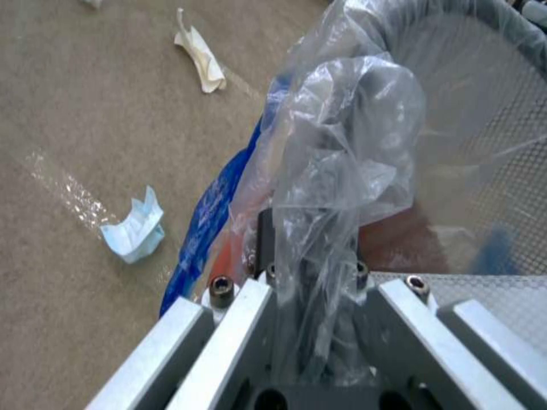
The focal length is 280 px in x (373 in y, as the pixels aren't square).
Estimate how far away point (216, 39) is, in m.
0.983
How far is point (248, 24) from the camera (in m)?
1.141
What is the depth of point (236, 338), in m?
0.071
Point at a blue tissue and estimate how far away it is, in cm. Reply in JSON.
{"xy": [134, 228], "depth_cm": 49.4}
